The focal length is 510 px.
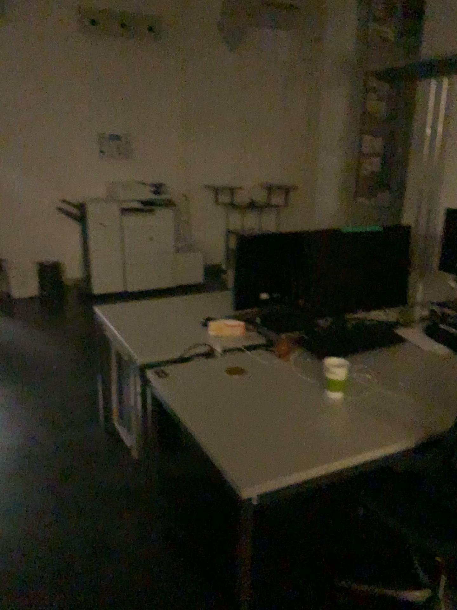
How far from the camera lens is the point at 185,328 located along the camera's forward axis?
241 cm

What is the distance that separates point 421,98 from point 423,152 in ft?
1.28

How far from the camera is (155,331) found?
242cm

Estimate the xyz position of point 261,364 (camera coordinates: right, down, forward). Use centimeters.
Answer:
(14, 26, 203)

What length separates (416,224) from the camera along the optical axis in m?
3.66

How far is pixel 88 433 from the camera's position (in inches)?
113

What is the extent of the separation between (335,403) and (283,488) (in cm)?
39

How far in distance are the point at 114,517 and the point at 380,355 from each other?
4.39ft

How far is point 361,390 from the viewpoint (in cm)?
182

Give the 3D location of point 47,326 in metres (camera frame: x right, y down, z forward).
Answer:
(-1.67, 0.26, 4.75)

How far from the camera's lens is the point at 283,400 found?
1.74 meters

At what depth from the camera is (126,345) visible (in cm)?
237

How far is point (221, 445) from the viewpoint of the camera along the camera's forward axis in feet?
4.85

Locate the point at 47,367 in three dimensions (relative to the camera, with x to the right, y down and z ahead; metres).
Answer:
(-1.31, 0.50, 3.71)

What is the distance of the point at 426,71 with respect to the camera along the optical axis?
7.56 feet

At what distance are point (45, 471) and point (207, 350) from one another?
3.58 feet

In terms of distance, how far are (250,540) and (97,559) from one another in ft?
1.96

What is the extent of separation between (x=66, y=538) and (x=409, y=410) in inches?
57.6
